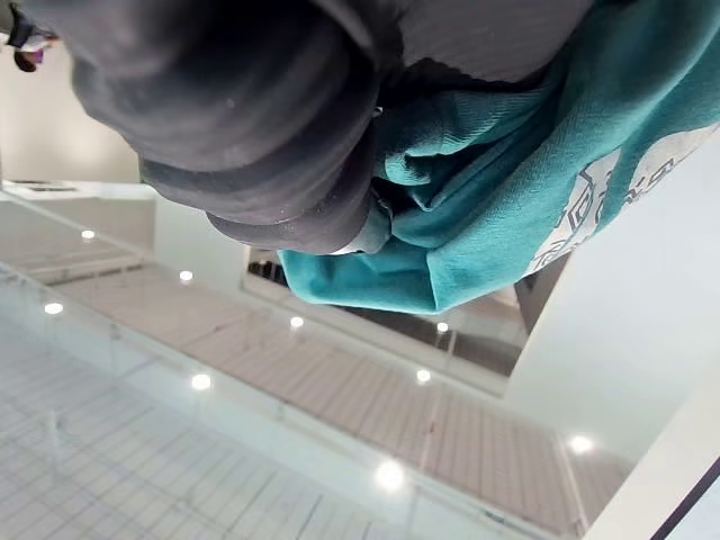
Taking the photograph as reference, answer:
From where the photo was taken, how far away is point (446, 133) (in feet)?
0.28

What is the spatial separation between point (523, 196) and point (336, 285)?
2.66 inches

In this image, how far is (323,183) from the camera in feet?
0.22

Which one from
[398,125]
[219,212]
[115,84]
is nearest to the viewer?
[115,84]

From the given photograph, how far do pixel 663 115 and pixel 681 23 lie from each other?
37 mm

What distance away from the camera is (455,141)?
8.8 cm

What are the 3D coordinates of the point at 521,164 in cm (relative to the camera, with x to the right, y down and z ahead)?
(4.8, -3.3, 9.6)

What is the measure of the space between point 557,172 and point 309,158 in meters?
0.07

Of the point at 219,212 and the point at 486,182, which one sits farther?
the point at 486,182

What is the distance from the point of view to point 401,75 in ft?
0.26

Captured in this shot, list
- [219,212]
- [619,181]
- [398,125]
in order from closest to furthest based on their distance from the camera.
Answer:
[219,212], [398,125], [619,181]

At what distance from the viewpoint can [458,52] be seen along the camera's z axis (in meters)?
0.08

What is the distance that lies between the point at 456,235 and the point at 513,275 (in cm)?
3.1

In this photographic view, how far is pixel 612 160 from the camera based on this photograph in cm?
10.3

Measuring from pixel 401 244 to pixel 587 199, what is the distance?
0.06 metres

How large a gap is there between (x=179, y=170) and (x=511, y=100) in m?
0.08

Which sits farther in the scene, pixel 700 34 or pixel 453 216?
pixel 453 216

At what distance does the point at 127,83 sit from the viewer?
0.05 meters

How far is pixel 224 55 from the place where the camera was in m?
0.05

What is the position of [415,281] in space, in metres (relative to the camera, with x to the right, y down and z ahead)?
(0.023, 0.000, 0.119)

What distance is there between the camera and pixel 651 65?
0.220ft

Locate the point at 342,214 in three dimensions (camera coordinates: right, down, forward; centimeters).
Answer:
(-0.2, -1.6, 7.8)

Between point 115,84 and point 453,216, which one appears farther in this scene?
point 453,216
